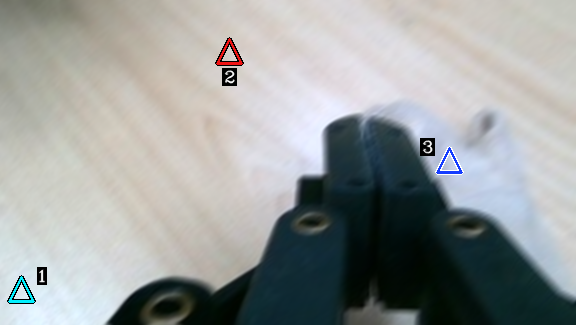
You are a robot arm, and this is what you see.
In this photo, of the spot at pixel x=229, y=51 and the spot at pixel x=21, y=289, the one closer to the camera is the spot at pixel x=21, y=289.
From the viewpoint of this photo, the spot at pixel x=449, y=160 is 16.1 cm away.
